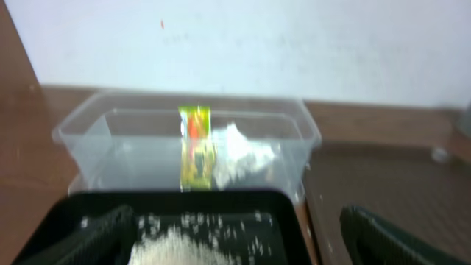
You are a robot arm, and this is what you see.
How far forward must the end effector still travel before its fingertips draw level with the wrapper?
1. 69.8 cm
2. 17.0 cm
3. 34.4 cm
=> 2
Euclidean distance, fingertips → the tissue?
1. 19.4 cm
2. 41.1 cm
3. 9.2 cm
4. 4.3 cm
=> 1
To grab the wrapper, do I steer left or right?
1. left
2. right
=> 1
